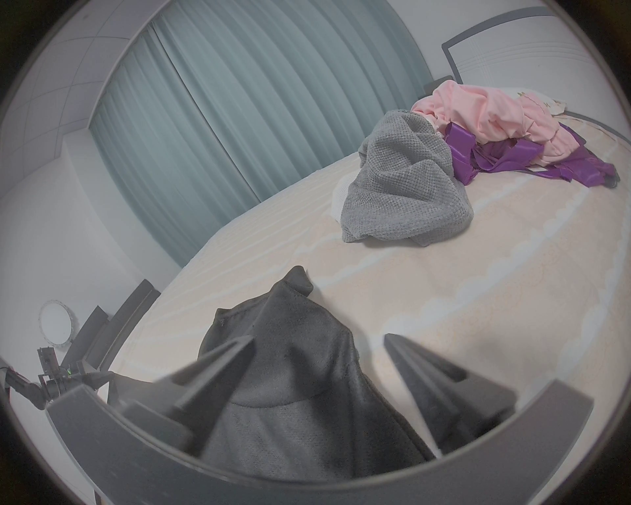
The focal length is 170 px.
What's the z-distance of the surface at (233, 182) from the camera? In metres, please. about 1.316 m
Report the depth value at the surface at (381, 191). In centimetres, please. about 16.7 cm
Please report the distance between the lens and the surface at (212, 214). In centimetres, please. about 151.0 cm
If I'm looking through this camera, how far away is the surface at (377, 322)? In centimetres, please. about 11.2 cm
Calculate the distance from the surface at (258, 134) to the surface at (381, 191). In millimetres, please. about 1348 mm
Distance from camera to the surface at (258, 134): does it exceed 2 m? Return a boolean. false
